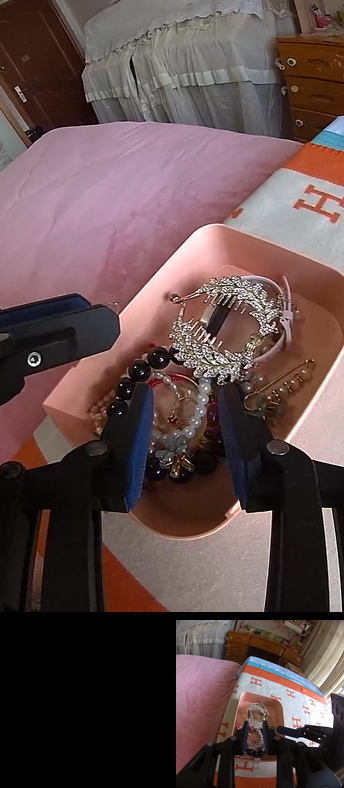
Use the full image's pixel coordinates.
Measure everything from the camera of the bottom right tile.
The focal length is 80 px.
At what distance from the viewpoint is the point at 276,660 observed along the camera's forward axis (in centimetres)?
106.6

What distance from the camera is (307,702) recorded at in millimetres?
374

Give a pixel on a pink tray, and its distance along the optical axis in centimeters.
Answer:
[282, 709], 23.0 centimeters

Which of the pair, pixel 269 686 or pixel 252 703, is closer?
pixel 252 703

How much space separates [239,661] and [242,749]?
51.84 inches

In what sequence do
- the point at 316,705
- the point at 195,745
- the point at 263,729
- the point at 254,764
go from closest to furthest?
the point at 263,729 → the point at 254,764 → the point at 195,745 → the point at 316,705

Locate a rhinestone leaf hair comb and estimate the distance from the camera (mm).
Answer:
[255,709], 221 mm

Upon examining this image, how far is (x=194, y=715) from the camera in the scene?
10.82 inches

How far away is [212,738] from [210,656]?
126.5cm

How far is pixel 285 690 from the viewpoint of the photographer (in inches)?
14.17

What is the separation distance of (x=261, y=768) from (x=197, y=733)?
0.941 feet

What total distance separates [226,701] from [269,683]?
22.7cm

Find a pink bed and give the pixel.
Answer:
[187,697]

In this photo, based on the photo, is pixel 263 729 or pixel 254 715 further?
pixel 254 715

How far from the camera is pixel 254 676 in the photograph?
340mm

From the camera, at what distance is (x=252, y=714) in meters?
0.21

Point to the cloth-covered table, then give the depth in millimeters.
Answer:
(297, 700), 352 millimeters

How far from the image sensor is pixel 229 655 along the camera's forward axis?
3.379 ft

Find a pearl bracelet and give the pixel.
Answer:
[261,736]

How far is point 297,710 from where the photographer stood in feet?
1.03

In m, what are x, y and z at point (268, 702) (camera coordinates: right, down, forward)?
(0.029, -0.004, 0.256)

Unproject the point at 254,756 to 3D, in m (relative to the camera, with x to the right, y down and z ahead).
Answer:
(-0.010, 0.123, 0.158)
